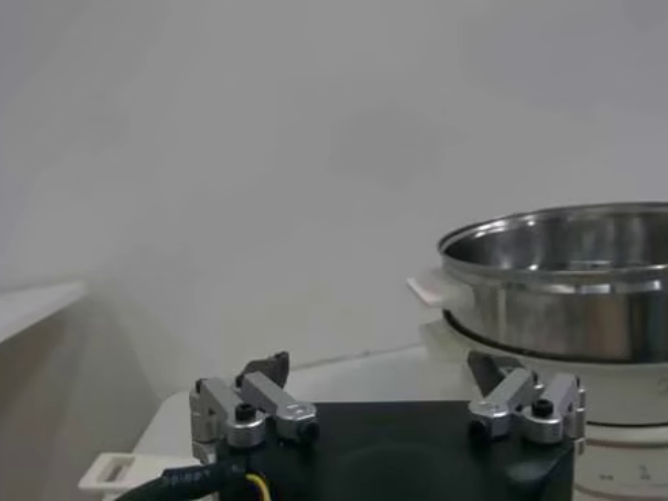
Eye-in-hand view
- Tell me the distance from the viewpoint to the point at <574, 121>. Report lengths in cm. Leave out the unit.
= 69.6
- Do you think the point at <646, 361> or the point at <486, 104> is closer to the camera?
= point at <646, 361>
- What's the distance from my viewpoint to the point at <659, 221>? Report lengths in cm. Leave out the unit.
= 48.0
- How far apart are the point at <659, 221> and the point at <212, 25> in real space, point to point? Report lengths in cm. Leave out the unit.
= 62.0
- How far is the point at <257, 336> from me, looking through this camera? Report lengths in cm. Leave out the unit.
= 73.9
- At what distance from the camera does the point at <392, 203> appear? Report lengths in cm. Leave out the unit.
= 70.5
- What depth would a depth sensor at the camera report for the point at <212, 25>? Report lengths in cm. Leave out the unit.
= 62.9
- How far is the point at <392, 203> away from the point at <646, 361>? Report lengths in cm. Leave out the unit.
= 44.2
